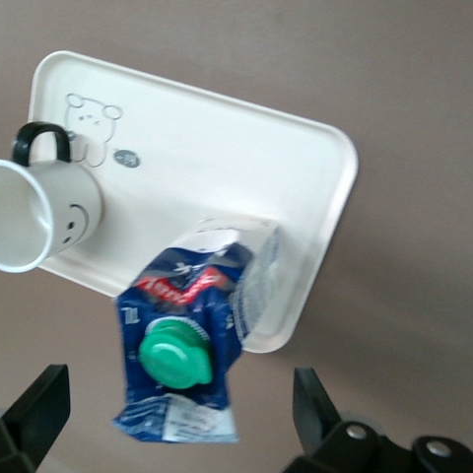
Starting at the milk in the picture, which horizontal direction leads toward the cup, left or right? -> Left
After exchanging the positions of the cup and the milk, would the camera see the milk as the nearer of the two? -> No
With focus locked on the cup, does the milk sit behind the focus or in front of the focus? -> In front of the focus
Would a small leftward step of the gripper, as seen by the wrist camera, shrink its side-to-side gap to the cup? -> Yes
